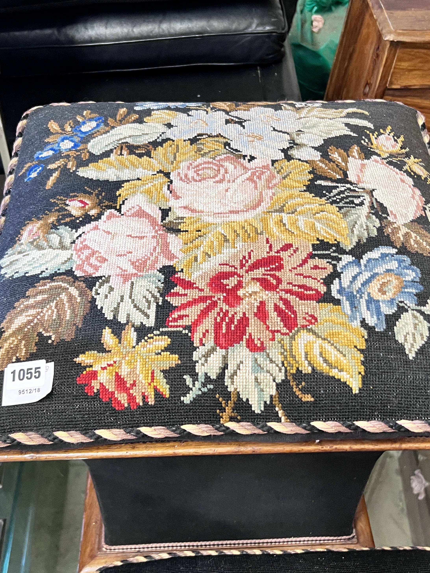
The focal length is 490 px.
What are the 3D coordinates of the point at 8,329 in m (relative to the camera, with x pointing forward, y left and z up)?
(0.50, 0.21, -0.04)

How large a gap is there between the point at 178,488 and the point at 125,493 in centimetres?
7

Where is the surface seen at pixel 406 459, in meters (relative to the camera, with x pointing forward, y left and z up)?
(0.93, -0.36, -0.33)

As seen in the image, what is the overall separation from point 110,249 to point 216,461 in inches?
12.2

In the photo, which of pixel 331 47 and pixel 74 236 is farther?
pixel 331 47

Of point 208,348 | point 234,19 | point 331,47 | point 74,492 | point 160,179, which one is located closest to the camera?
point 208,348

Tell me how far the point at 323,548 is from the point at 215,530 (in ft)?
0.51

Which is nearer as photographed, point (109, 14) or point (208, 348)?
point (208, 348)

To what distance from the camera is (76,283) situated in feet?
1.71

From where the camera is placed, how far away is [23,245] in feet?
1.84

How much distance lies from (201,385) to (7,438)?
0.63ft

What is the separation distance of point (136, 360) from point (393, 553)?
1.52ft

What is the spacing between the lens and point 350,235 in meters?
0.56

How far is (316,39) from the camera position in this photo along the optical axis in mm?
1374

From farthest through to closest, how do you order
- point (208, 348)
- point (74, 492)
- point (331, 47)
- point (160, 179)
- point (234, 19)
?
1. point (331, 47)
2. point (234, 19)
3. point (74, 492)
4. point (160, 179)
5. point (208, 348)

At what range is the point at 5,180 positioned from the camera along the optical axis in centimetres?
68

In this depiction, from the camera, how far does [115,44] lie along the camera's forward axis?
41.4 inches

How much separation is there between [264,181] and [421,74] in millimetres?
495

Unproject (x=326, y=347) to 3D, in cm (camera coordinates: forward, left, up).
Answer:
(49, -11, -6)

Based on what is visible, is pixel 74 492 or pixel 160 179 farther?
pixel 74 492

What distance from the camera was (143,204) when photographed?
0.58 meters

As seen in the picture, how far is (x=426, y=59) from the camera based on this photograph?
86cm

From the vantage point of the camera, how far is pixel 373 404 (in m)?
0.48
